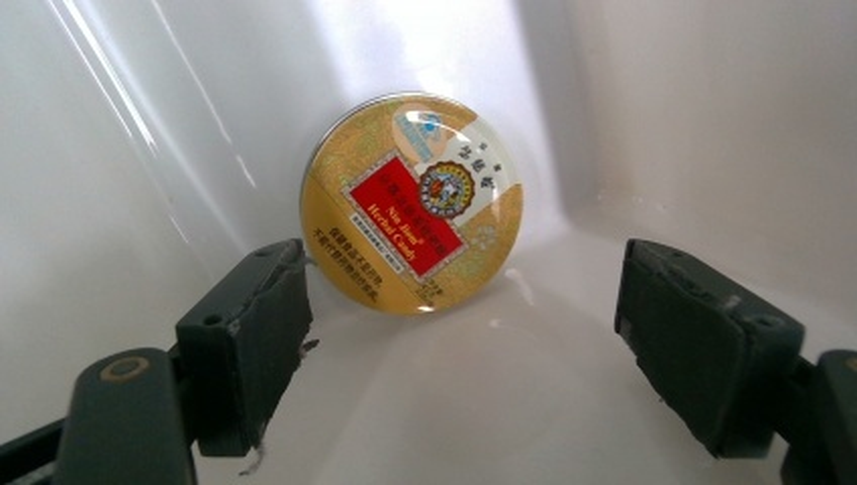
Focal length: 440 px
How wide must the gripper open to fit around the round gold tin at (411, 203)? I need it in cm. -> 6.7 cm
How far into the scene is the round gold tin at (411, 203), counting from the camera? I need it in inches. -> 5.2 in
